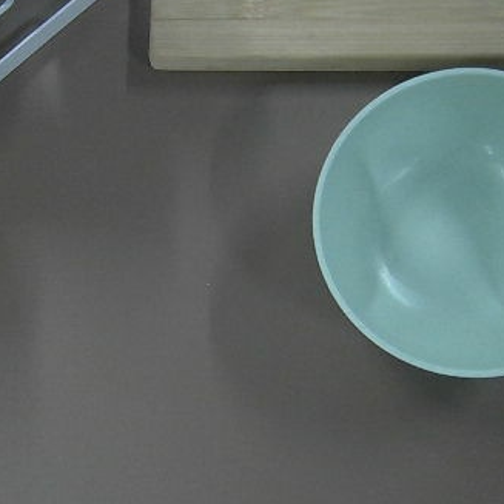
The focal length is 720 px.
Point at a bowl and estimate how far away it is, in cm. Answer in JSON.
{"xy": [473, 208], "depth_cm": 36.2}
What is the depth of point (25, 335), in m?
0.380
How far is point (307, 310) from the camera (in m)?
0.369
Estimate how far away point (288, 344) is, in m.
0.368
